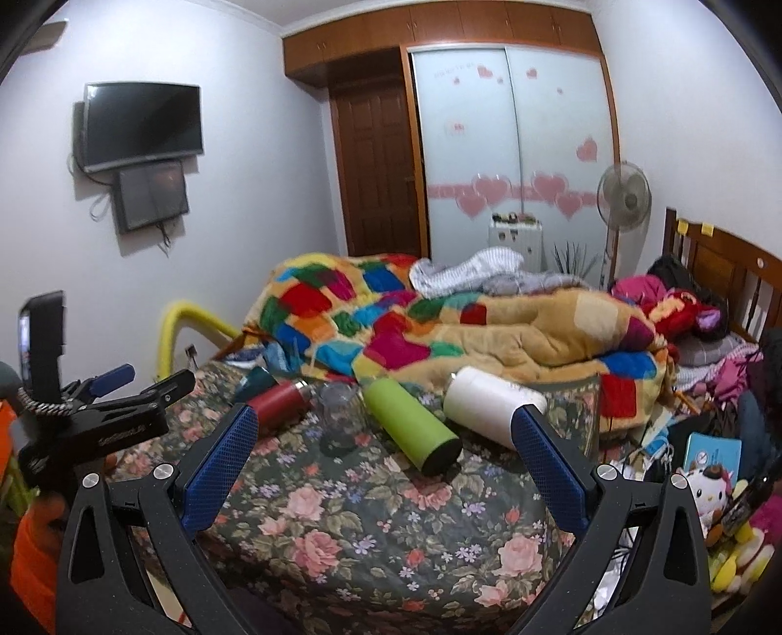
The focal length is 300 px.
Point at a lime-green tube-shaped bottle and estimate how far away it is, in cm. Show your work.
Location: (416, 425)
Edge pixels: (393, 441), (427, 409)
Apparent span = √((427 − 393)² + (441 − 409)²) = 47 px
True span ≈ 6.3 cm
Depth = focal length × true span ÷ apparent span = 300 × 6.3 ÷ 47 = 40.2 cm
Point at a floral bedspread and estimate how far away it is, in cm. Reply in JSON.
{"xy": [372, 528], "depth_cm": 30.2}
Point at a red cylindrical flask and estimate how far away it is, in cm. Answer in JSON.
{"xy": [281, 401], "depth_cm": 46.5}
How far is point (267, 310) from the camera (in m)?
0.974
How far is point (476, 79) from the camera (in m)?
1.552
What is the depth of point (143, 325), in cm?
110.5
